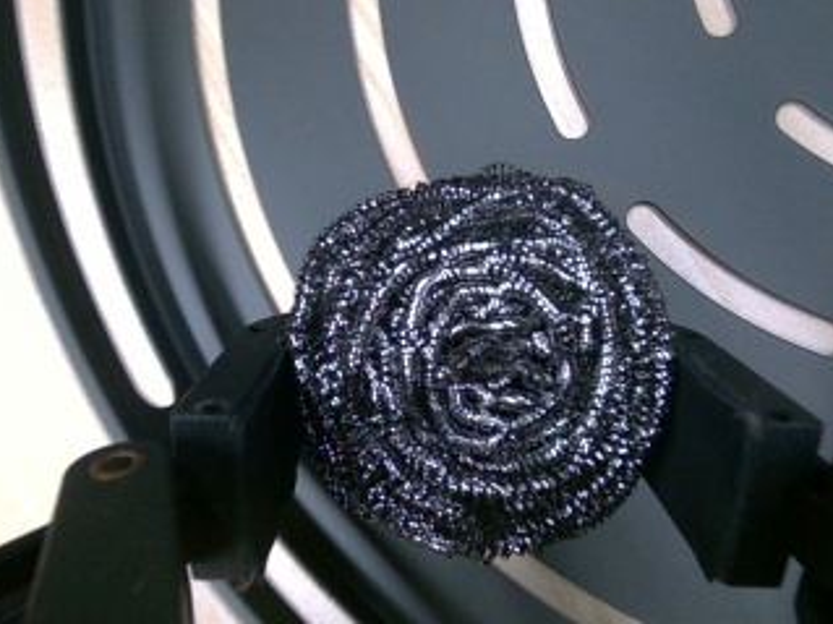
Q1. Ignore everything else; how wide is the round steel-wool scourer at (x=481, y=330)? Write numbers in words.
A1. five centimetres

